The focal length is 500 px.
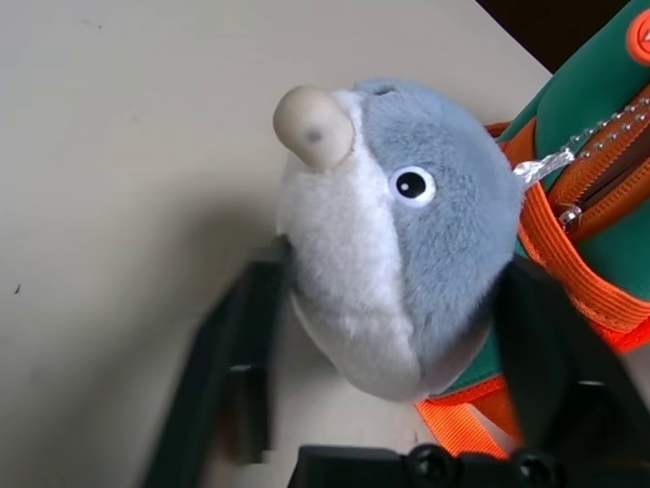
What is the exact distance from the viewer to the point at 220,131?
0.864ft

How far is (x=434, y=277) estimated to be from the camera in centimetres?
11.1

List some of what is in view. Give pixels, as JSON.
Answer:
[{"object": "silver chain", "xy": [631, 114]}]

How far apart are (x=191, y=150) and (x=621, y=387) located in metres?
0.217

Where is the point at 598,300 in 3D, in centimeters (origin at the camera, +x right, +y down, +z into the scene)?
(8.5, 1.7, 14.9)

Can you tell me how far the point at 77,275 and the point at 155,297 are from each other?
0.030 meters

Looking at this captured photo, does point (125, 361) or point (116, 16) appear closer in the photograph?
point (125, 361)

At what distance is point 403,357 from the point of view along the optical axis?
0.375 feet

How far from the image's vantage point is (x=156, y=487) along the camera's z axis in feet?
0.207

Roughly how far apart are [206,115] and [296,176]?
16.6 cm

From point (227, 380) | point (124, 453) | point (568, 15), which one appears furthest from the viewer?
point (568, 15)

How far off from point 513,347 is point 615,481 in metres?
0.047

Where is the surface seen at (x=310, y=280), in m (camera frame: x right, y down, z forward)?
(-0.003, 0.008, 0.118)

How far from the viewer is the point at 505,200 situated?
0.114 meters

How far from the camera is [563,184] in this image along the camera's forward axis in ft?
0.509

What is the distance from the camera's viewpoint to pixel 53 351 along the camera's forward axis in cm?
17.8

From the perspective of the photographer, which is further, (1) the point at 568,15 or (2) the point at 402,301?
(1) the point at 568,15

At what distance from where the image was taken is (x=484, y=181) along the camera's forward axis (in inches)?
4.42
